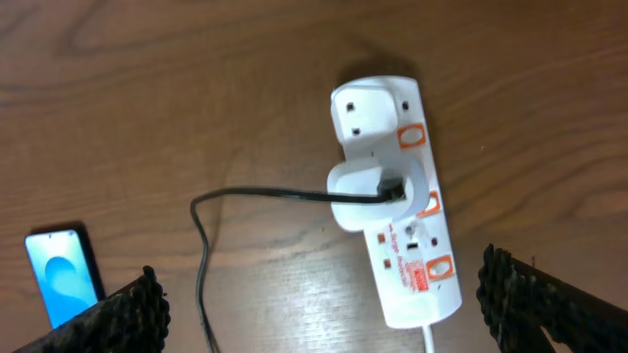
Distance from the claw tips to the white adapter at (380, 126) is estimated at seventeen centimetres.
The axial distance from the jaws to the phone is twenty centimetres.
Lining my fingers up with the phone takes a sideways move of twenty-seven centimetres to the left.
